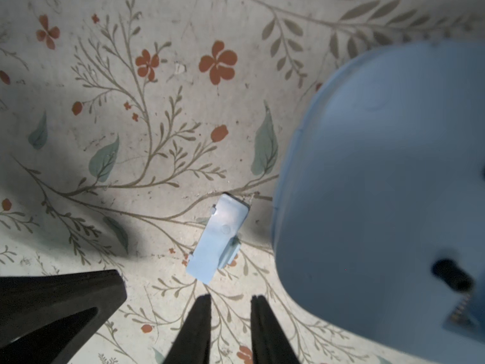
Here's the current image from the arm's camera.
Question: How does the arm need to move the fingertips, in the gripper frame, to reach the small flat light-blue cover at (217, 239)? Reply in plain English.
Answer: Shift 0.010 metres left, 0.003 metres up and 0.038 metres forward.

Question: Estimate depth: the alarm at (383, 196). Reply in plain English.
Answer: Roughly 0.065 metres.

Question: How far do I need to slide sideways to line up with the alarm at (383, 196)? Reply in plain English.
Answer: Roughly 0.045 metres right for the alarm at (383, 196).

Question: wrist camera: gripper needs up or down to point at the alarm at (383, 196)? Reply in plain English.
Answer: Move the hand up.

